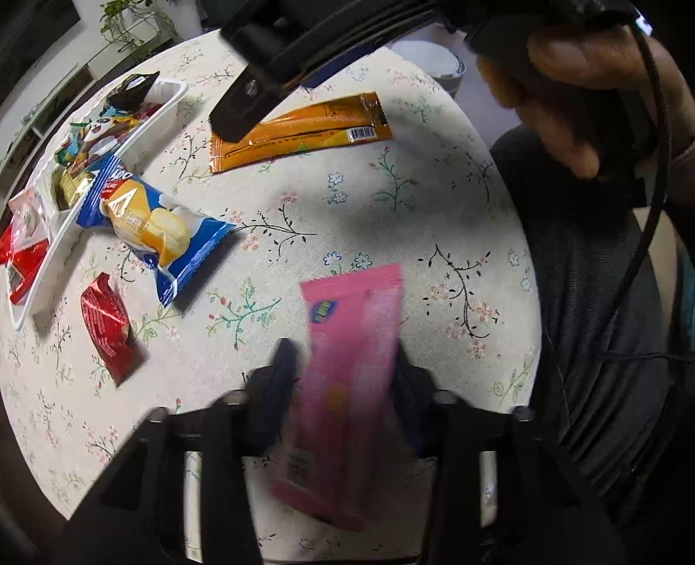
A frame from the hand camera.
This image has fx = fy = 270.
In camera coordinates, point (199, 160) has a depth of 0.151 m.
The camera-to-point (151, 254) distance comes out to 0.121 m.
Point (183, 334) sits 0.120 m from the camera.
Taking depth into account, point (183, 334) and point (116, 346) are 0.046 m apart.
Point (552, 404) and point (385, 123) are 0.202 m apart.
